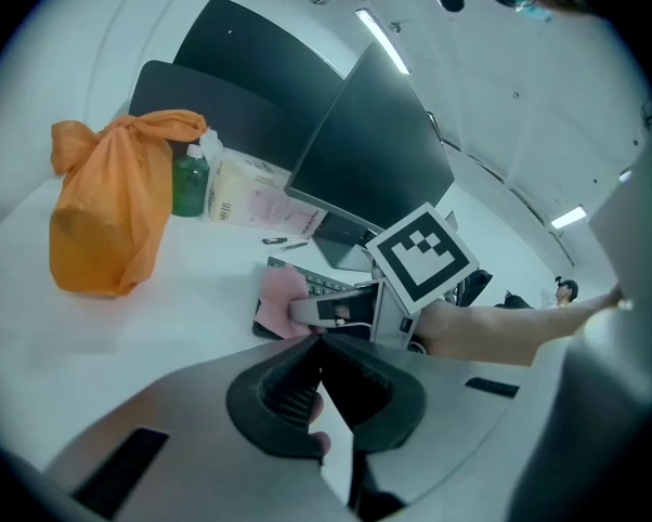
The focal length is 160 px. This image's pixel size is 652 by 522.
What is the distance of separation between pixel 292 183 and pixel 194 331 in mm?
263

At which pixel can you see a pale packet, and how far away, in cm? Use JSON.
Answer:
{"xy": [255, 198], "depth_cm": 29.2}

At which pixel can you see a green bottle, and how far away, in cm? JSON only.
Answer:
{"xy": [190, 182], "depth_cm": 21.4}

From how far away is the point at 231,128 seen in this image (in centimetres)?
23.4

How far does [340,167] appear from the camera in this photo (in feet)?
0.93

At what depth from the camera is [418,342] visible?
13.5 centimetres

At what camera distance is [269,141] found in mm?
294

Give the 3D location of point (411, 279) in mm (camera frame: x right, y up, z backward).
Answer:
(60, -14, -109)

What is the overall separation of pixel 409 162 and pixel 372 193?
0.433ft

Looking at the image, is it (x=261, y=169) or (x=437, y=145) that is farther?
(x=437, y=145)

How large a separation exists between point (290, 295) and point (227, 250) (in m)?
0.15

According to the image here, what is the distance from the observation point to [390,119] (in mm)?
249

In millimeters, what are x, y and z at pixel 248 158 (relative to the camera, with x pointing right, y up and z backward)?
(-156, 209, -279)

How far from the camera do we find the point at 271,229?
0.37 m

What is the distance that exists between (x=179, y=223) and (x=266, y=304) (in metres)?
0.23

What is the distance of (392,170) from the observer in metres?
0.34

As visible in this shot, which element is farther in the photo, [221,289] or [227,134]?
[227,134]

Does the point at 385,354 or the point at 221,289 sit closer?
the point at 385,354

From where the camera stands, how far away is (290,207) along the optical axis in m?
0.35
